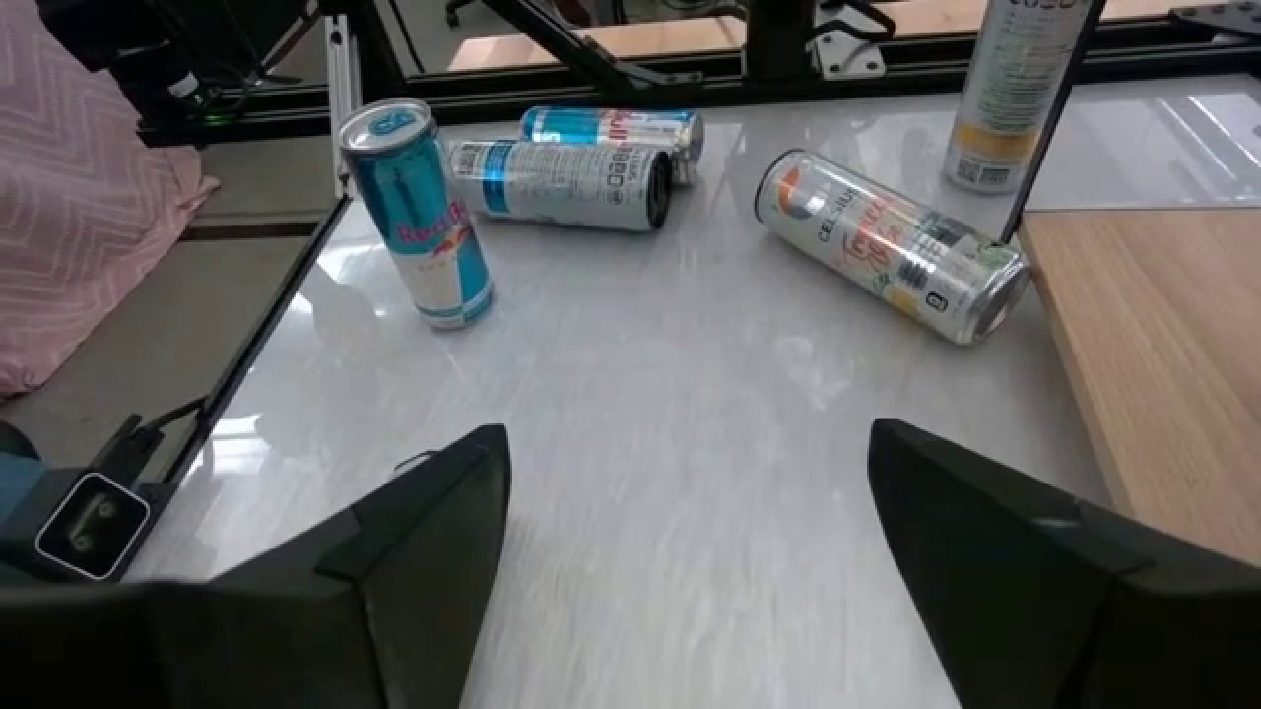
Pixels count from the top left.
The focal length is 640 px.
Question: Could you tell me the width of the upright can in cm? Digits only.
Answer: 5.0

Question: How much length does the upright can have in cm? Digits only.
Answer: 14.1

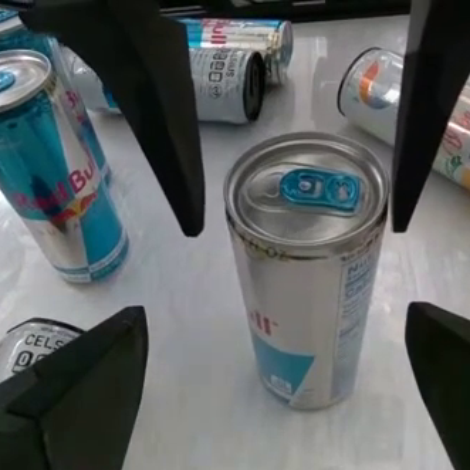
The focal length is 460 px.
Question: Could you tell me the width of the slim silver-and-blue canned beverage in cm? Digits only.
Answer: 4.6

